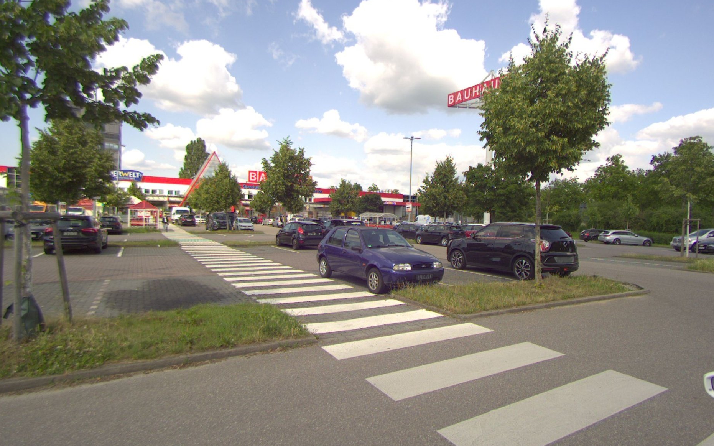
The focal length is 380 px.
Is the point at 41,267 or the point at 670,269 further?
the point at 670,269

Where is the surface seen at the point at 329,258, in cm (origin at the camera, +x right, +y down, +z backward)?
(-70, 88, -960)

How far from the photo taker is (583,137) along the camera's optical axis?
25.6ft

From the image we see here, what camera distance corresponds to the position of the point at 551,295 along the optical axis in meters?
7.37

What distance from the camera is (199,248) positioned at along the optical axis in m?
17.1

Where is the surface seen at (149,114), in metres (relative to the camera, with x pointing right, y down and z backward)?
(-2.54, -1.28, -4.64)

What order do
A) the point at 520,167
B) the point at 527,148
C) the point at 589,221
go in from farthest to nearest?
the point at 589,221 → the point at 520,167 → the point at 527,148

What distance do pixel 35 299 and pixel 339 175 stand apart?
1561 inches

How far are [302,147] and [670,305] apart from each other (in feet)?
62.7

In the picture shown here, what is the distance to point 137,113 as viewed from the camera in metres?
4.74

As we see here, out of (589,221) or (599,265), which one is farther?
(589,221)

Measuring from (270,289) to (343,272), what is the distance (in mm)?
3032

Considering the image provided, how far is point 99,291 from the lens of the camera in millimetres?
7267

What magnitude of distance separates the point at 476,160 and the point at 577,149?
2800cm

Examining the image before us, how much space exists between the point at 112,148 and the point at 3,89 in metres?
17.9

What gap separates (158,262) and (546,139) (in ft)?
37.1

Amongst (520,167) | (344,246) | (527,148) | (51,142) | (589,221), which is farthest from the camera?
(589,221)

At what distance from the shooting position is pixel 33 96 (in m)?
4.20

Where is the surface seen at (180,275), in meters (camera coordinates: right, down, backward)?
(-4.45, 1.26, -9.48)

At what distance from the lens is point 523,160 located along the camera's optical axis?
783 centimetres

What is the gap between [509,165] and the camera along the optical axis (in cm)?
797

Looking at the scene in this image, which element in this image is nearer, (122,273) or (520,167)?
(520,167)

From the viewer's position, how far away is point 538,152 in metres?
7.44
